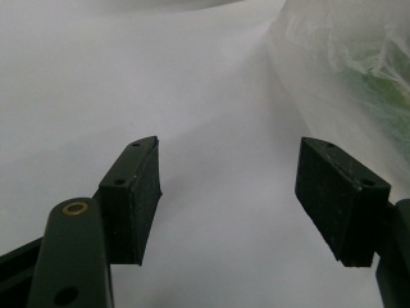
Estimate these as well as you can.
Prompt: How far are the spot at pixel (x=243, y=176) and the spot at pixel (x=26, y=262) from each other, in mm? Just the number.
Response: 114

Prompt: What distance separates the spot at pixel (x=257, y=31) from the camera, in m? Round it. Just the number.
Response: 0.21

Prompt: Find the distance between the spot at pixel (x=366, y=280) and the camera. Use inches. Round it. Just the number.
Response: 6

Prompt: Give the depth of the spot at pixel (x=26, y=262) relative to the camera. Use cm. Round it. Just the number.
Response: 6

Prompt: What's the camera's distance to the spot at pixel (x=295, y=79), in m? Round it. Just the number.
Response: 0.20

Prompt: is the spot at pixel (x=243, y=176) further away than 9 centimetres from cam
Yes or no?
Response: yes

